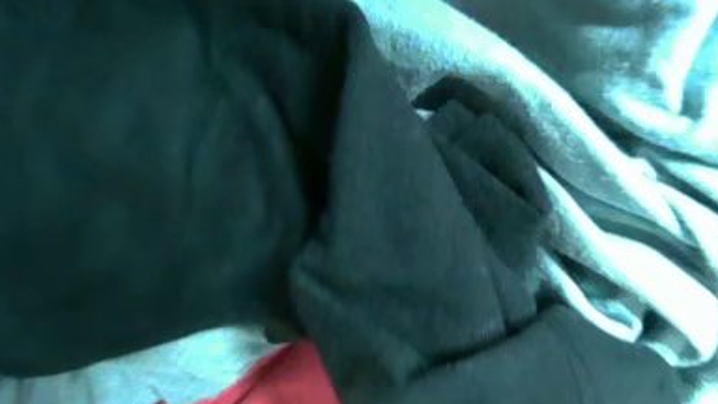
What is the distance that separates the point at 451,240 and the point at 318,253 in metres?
0.027

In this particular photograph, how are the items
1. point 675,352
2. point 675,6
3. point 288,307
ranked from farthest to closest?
point 288,307
point 675,352
point 675,6

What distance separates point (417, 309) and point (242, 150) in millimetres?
56

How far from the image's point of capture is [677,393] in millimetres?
130

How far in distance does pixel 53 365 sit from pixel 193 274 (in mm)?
63

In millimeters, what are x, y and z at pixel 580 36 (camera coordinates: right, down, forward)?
(44, -33, 119)

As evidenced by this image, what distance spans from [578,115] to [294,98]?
6.0 centimetres

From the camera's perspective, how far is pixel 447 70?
0.129 m

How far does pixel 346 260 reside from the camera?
12.2 centimetres

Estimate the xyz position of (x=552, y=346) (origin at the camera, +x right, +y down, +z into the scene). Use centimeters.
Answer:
(3.9, 2.9, 11.7)

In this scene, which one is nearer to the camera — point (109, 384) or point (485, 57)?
point (485, 57)

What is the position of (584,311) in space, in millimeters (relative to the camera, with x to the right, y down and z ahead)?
(49, 24, 126)

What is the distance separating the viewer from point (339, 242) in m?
0.122

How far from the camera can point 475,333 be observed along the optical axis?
11.6cm

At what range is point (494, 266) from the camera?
0.396 feet

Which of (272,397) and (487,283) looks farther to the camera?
(272,397)

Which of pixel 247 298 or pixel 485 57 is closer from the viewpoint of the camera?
pixel 485 57

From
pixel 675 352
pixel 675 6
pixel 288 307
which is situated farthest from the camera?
pixel 288 307

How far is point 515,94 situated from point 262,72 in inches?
2.21

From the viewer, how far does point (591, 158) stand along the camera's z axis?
117 mm

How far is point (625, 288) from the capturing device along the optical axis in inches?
4.79

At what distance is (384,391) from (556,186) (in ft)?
0.179

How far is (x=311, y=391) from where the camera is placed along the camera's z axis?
19.7 cm
